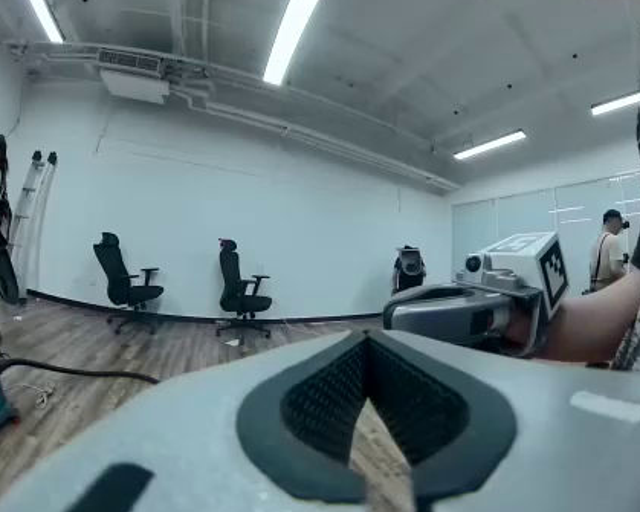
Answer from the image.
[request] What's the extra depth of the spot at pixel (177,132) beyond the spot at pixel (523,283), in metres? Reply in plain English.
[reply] Compared with the spot at pixel (523,283), the spot at pixel (177,132) is farther from the lens by 2.67 m.
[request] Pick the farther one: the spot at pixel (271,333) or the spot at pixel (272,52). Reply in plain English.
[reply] Between the spot at pixel (272,52) and the spot at pixel (271,333), the one that lies farther from the camera is the spot at pixel (271,333).
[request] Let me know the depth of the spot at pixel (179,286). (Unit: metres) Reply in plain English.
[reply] The depth of the spot at pixel (179,286) is 3.02 m.
